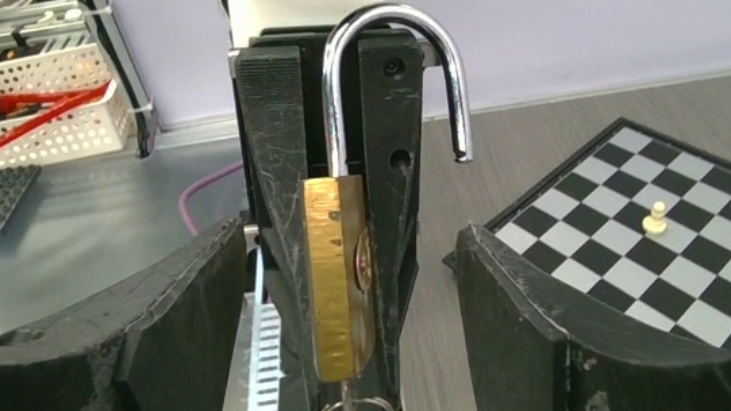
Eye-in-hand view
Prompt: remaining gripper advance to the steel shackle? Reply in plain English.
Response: The axial distance from the jaws to the steel shackle is 8.8 centimeters.

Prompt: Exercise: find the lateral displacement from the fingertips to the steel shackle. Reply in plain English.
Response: To line the gripper up with the steel shackle, it needs to move 1.1 centimeters to the right.

